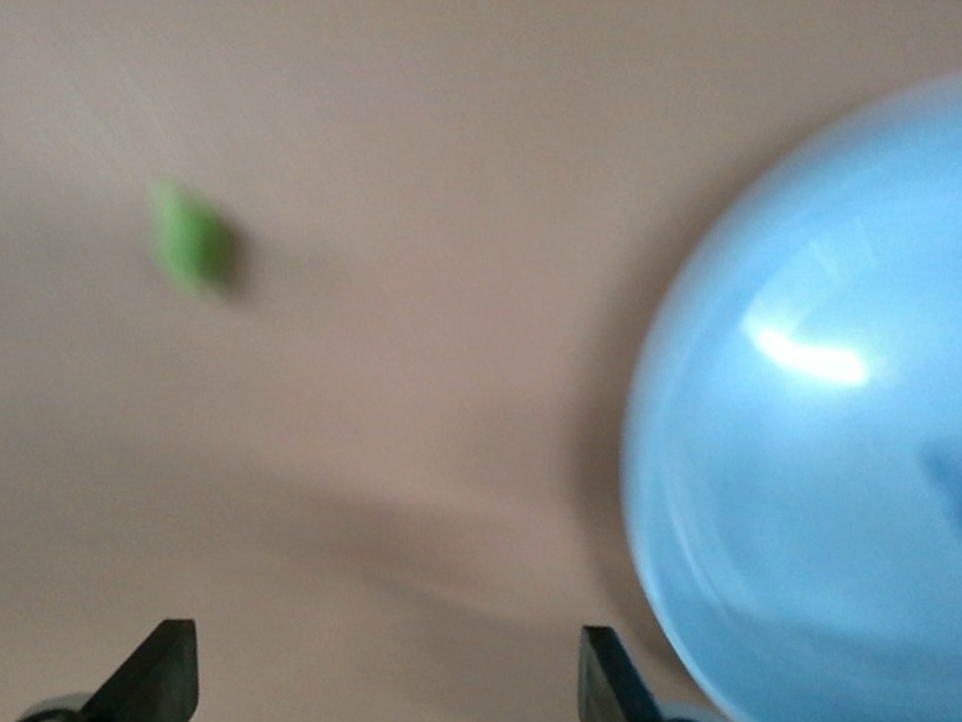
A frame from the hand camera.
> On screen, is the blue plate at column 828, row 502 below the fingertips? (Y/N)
N.
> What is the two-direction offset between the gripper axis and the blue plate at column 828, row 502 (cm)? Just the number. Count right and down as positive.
[+12.9, -3.2]
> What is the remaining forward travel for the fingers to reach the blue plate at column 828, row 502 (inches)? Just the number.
1.2
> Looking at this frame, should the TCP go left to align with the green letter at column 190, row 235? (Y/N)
Y.
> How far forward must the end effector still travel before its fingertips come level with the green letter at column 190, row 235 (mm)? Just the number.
43
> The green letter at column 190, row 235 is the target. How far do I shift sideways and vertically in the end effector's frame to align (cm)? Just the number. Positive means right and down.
[-6.3, -11.2]
